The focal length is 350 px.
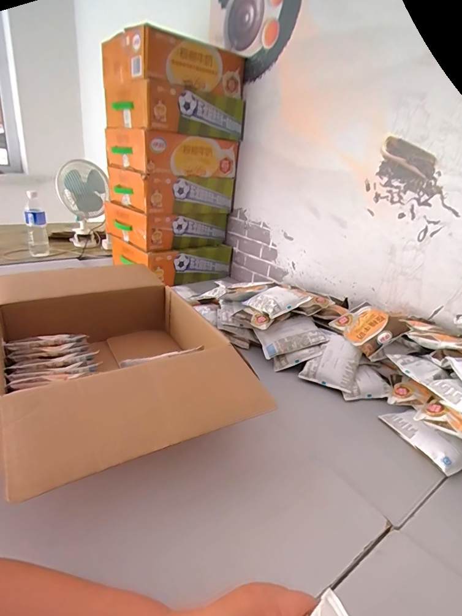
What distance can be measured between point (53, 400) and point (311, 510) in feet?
1.071

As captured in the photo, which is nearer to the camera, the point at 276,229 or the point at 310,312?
the point at 310,312

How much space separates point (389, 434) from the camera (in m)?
0.558

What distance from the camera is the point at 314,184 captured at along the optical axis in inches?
35.04

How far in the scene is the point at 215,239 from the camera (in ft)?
3.888

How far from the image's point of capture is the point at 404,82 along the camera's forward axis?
2.185 feet

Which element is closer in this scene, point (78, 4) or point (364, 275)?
point (364, 275)

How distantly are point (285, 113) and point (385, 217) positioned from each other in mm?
400

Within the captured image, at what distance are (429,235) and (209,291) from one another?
1.734 ft

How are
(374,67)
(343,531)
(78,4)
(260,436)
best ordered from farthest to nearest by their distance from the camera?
1. (78,4)
2. (374,67)
3. (260,436)
4. (343,531)

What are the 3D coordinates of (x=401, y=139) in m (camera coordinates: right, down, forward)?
(0.339, -0.335, 0.707)

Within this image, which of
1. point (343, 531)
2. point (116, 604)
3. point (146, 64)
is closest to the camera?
point (116, 604)

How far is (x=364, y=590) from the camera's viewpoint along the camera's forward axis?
1.150 feet

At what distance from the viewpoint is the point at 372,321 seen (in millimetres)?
685

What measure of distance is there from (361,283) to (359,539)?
1.873 ft

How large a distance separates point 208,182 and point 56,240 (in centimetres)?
88.3

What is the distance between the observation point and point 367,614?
0.333m

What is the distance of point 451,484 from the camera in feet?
1.569

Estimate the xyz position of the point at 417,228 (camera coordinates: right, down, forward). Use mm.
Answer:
(375, -161, 713)

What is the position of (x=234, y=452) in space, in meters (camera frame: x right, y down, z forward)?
(0.004, 0.193, 0.471)

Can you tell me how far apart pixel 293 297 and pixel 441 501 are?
41.3cm

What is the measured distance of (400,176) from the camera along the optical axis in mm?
717
